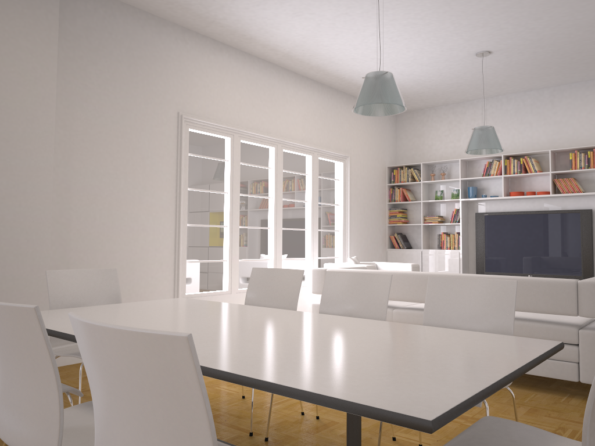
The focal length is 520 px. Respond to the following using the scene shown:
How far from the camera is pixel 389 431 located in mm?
3032

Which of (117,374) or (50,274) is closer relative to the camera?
(117,374)

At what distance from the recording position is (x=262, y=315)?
8.89 ft

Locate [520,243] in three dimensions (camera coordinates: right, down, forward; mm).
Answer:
(3388, 478, 7832)

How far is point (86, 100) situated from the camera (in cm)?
482

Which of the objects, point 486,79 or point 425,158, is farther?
point 425,158

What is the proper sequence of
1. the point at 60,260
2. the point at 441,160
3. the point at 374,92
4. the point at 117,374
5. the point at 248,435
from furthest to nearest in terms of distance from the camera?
the point at 441,160 > the point at 60,260 > the point at 374,92 > the point at 248,435 > the point at 117,374

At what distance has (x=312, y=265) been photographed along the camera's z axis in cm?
740

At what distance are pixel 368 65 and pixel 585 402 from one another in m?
4.81

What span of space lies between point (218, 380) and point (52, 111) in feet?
8.71

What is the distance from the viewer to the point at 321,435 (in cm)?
297

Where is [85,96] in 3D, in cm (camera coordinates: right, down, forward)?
(-198, -108, 481)

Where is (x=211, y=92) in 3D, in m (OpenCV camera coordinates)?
(-1.00, -1.41, 6.02)

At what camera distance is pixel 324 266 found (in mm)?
6940

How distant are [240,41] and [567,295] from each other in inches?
175

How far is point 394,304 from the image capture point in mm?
4972

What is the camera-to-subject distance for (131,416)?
1.17 meters

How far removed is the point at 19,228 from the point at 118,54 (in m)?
1.99

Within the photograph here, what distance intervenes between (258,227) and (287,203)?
26.5 inches

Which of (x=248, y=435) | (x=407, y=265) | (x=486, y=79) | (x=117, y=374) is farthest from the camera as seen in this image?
(x=486, y=79)

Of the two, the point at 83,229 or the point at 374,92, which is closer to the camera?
the point at 374,92

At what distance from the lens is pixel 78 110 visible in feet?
15.6

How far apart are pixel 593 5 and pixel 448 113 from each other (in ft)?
12.2
